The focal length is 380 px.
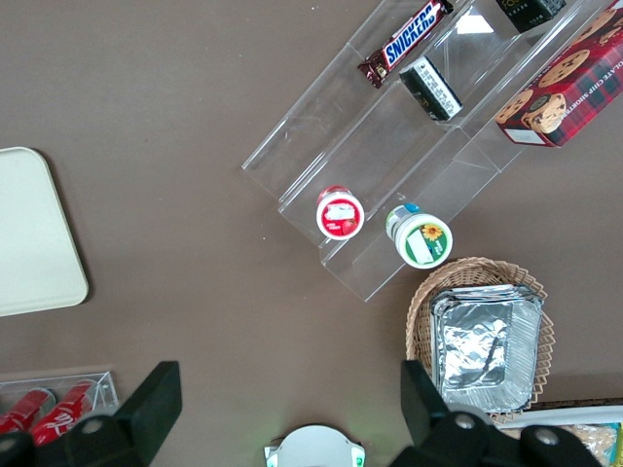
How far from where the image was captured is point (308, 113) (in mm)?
565

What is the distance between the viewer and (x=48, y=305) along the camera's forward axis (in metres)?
0.638

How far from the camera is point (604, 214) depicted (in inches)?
24.17

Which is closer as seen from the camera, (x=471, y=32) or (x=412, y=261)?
(x=412, y=261)

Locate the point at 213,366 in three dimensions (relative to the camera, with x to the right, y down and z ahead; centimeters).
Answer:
(-18.6, 24.0, 67.8)

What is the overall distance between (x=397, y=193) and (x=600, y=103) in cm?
20.8

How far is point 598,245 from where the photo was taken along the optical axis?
0.628 m

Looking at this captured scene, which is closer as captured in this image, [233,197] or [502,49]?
[502,49]

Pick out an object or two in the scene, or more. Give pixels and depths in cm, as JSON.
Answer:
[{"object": "red-lidded canister", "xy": [340, 215], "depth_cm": 43.0}, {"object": "green gum", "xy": [421, 236], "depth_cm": 37.3}, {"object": "cream tray", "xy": [29, 233], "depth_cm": 60.6}]

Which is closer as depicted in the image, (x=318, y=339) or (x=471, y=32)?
(x=471, y=32)

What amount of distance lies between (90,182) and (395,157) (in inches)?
18.56

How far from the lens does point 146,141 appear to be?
0.572m

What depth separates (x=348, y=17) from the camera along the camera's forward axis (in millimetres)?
531

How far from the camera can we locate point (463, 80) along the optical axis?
20.62 inches

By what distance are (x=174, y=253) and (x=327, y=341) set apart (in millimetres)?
305

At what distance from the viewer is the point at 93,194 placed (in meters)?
0.592

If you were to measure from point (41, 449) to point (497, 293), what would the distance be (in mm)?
578

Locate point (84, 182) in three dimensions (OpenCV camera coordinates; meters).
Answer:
(-0.366, -0.082, 0.587)
